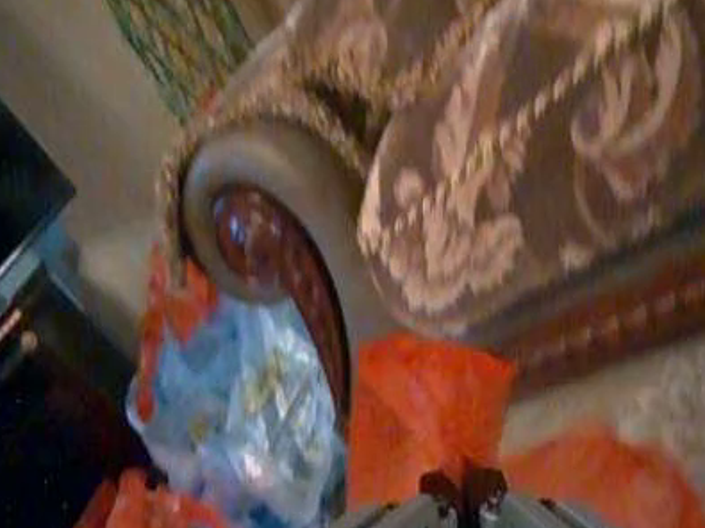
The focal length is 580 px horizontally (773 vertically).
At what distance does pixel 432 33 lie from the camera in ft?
2.474

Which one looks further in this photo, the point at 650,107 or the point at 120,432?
the point at 120,432

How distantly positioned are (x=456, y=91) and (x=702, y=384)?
45.3 centimetres

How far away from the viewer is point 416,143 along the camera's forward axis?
0.727 m

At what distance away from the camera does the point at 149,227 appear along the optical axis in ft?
7.828

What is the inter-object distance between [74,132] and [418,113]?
6.441ft

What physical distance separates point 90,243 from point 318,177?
1.753 metres

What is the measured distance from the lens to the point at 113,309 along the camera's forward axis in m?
2.361

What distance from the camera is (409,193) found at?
2.383 ft

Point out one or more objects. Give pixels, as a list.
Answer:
- red film [427, 409]

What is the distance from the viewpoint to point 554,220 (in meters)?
0.633

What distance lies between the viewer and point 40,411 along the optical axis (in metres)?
1.952

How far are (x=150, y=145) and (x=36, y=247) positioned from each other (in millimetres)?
517

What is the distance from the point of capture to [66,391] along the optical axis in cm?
197.4

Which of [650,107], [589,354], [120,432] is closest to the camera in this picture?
[650,107]

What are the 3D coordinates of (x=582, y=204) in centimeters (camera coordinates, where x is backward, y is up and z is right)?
(-61.0, 4.9, 25.2)

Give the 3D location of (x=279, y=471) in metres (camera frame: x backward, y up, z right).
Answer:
(-1.126, -0.301, -0.138)

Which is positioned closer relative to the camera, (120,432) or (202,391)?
(202,391)
